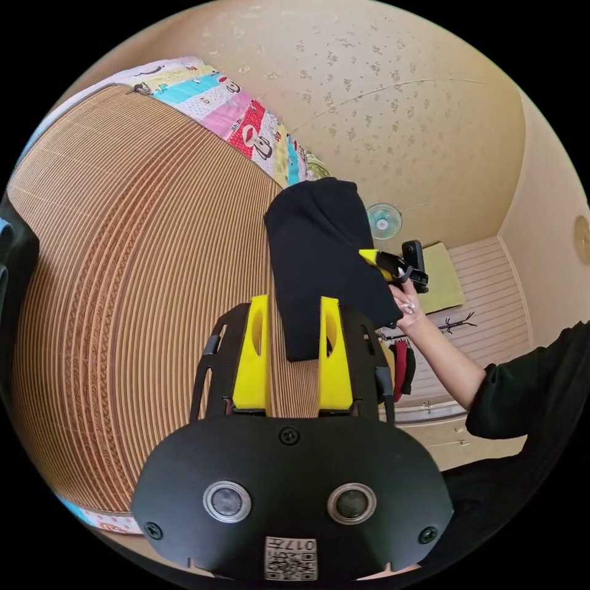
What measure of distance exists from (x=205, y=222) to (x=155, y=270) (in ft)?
0.46

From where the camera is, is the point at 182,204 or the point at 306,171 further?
the point at 306,171

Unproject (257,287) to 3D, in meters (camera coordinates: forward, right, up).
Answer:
(0.363, -0.086, 0.030)

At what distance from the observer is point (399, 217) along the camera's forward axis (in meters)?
1.29

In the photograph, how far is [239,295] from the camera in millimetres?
318

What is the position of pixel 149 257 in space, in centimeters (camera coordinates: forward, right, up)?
(18.9, -21.3, 6.4)

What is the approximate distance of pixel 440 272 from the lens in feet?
6.42

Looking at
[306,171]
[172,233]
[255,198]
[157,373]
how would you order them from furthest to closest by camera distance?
[306,171], [255,198], [172,233], [157,373]

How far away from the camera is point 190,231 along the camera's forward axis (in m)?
0.25

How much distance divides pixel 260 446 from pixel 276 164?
2.771ft

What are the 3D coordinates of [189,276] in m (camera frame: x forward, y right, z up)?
(0.242, -0.171, 0.040)

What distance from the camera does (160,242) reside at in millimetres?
206

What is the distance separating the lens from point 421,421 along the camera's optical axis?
1.47 m

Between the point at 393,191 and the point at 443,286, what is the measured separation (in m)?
1.52

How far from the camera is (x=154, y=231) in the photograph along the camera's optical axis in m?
0.20

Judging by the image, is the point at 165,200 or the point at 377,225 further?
the point at 377,225

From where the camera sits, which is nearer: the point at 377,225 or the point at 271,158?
the point at 271,158

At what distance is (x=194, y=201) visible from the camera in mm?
267

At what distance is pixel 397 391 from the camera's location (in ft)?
2.62

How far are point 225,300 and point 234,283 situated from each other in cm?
4.2

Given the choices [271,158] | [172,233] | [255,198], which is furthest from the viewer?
[271,158]

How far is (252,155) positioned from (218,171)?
24.0cm

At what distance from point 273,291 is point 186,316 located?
208mm
